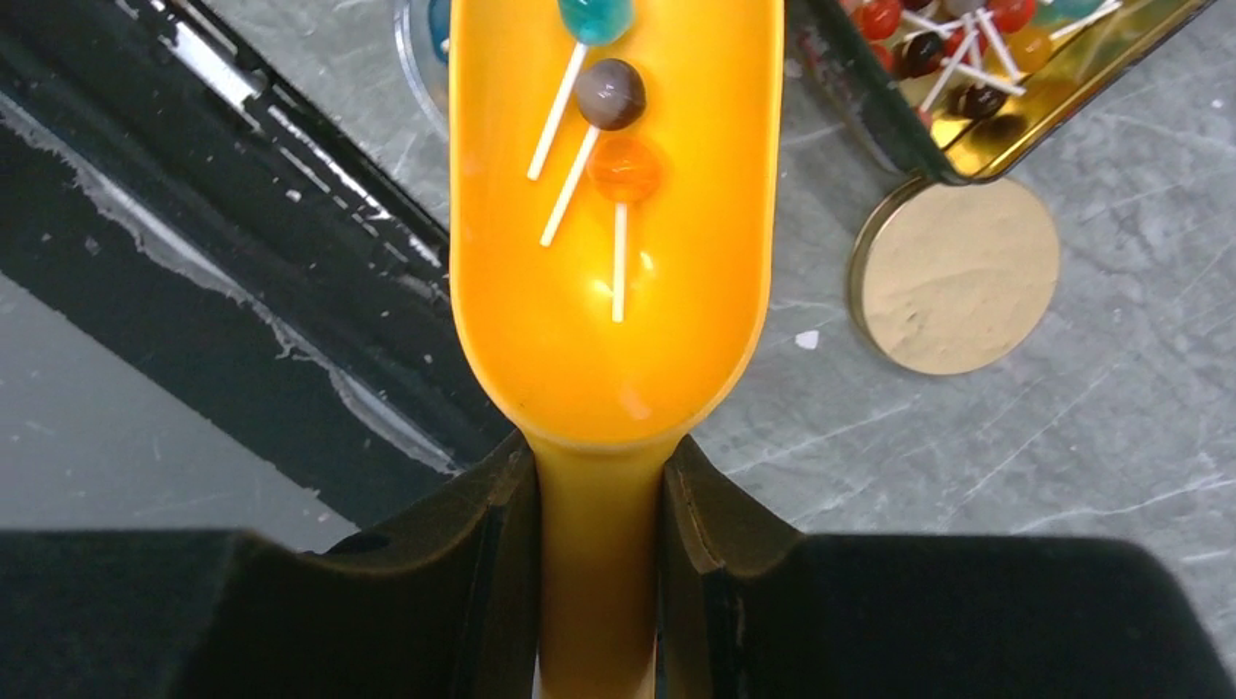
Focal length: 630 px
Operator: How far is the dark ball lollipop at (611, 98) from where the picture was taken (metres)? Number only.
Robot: 0.111
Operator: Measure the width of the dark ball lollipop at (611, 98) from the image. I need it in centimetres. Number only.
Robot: 1.2
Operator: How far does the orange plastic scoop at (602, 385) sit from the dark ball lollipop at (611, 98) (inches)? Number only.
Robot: 2.0
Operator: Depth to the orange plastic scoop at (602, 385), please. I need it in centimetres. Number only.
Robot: 11.3
